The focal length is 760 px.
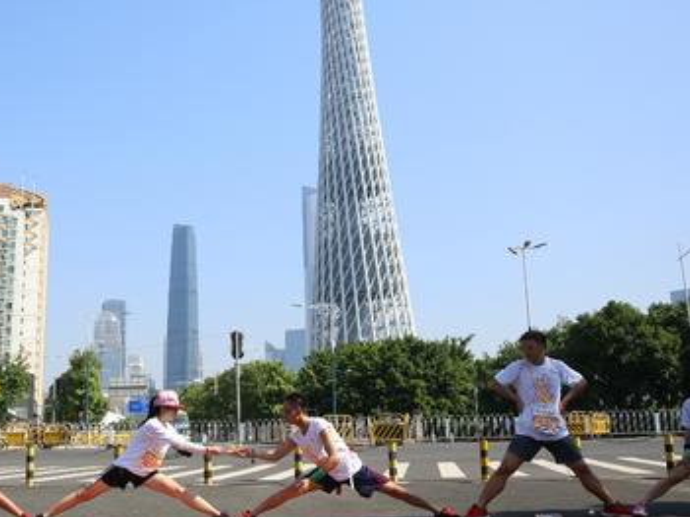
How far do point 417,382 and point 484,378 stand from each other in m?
19.9

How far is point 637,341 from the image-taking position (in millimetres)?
52987

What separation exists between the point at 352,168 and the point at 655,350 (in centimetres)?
3392

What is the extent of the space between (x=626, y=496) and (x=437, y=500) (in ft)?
8.42

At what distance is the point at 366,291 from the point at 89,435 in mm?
37861

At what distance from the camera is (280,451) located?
738cm

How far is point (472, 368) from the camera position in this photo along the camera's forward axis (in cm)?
6014

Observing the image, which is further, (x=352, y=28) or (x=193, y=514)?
(x=352, y=28)

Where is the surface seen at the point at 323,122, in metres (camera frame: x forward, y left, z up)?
(76.77, 2.31, 13.82)

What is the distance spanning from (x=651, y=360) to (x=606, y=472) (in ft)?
128

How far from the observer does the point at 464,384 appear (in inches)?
2266

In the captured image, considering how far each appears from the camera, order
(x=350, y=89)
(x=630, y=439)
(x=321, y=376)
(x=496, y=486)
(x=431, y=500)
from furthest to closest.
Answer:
(x=350, y=89) → (x=321, y=376) → (x=630, y=439) → (x=431, y=500) → (x=496, y=486)

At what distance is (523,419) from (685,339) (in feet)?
168

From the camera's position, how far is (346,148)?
75.5m

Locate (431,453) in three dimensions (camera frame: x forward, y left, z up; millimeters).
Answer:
(28986, -3125, -7204)

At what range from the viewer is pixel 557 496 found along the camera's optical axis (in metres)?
10.7

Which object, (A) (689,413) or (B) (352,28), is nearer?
(A) (689,413)

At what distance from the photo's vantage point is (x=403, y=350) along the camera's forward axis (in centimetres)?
5807

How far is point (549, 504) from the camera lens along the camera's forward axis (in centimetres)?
977

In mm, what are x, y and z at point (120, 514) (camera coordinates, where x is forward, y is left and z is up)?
(9276, 2790, -3169)

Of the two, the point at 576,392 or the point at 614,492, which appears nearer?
the point at 576,392

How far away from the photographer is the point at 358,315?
80.1 meters

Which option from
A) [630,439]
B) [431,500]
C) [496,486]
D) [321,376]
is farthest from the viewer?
[321,376]
